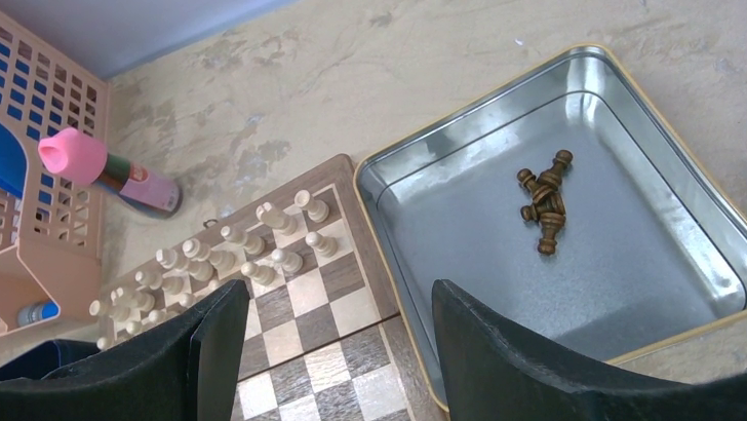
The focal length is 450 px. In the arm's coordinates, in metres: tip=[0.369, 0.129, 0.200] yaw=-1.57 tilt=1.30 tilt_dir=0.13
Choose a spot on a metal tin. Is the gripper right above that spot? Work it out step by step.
Metal tin: at (657, 267)
Where the gripper would land: (459, 354)
Gap right in the picture ≈ 0.125 m
Gap up in the picture ≈ 0.045 m
Picture right, in the arm's axes = (cos(yaw), sin(yaw)) = (cos(-1.57), sin(-1.57)) = (0.001, -1.000)
Picture up, in the arm's axes = (-sin(yaw), cos(yaw)) = (1.000, 0.001)
Move = gap right · picture right + gap up · picture up = 0.125 · (0.001, -1.000) + 0.045 · (1.000, 0.001) = (0.045, -0.125) m
Goal = tip + move = (0.369, 0.129) + (0.045, -0.125) = (0.414, 0.004) m
Length of the move = √(0.045² + (-0.125)²) = 0.133 m
Lined up (within 0.02 m)? 0.133 ≥ 0.02, so no
